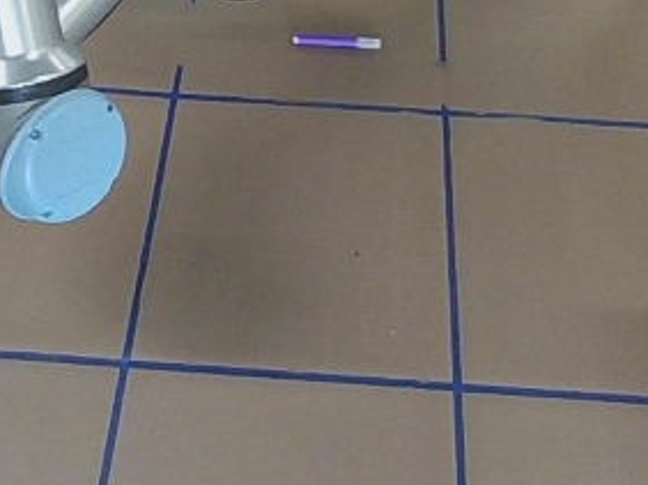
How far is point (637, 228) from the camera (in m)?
1.129
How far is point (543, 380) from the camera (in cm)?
101.0
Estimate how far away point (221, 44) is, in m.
1.311
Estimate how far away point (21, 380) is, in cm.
100.9
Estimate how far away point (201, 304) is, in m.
1.065
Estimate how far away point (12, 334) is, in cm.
104.2
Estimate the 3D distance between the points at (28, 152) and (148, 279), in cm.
45.3
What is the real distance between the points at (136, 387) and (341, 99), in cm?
50.1
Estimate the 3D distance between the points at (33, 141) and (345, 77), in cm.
67.7
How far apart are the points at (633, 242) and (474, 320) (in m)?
0.249
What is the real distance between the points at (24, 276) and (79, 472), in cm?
26.1
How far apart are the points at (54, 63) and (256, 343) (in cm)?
49.4
